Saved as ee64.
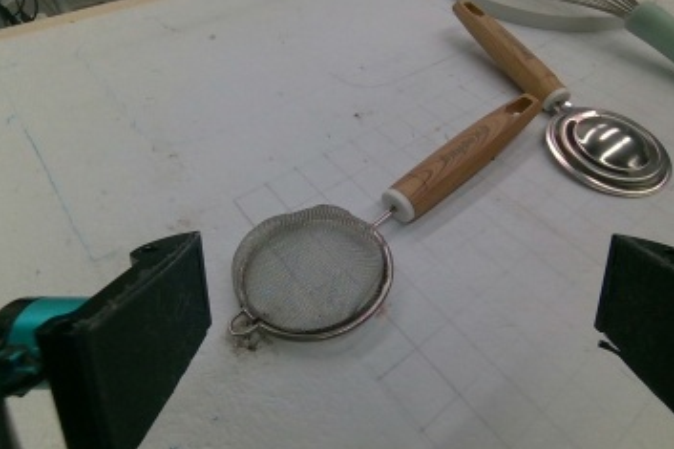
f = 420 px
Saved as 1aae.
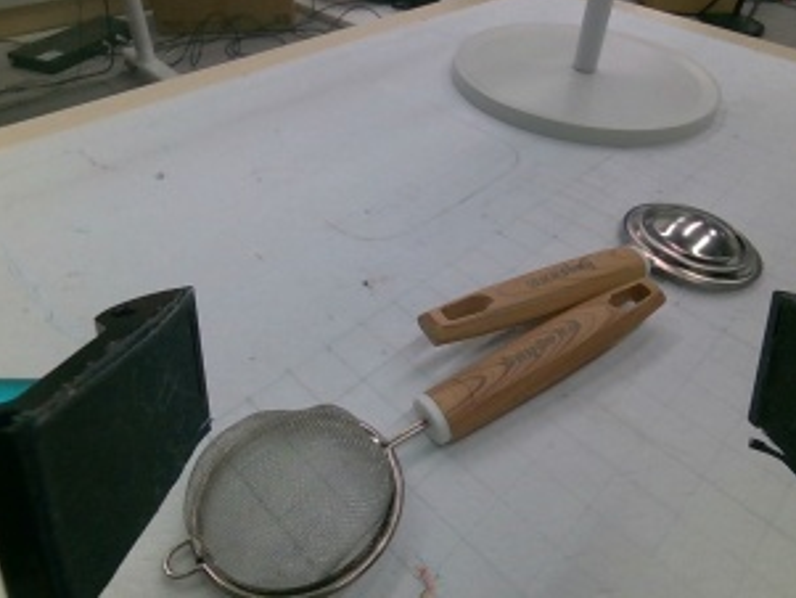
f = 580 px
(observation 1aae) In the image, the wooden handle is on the right.
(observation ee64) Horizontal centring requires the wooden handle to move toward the left.
